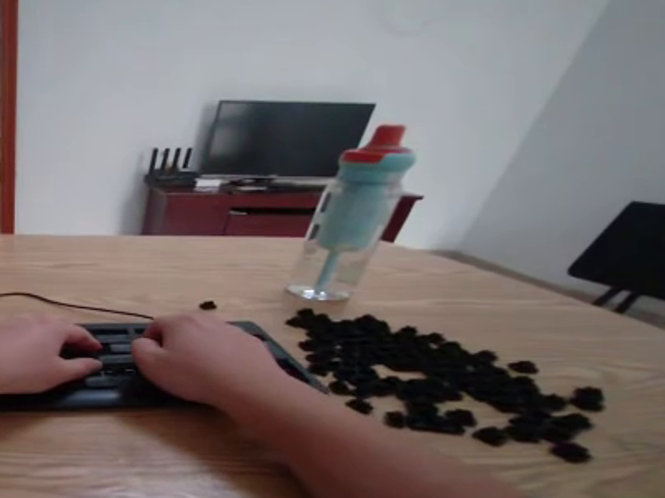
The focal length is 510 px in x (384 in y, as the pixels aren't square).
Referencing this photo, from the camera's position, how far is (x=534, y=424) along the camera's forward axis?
0.488 m

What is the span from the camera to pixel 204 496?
0.948 feet

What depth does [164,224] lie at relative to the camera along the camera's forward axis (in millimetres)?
2481

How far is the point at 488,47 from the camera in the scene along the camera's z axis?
9.210 ft

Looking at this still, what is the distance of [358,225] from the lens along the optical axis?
27.43 inches

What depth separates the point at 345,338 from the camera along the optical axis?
0.585 m

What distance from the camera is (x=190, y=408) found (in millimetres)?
375

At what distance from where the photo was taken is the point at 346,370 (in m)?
0.510
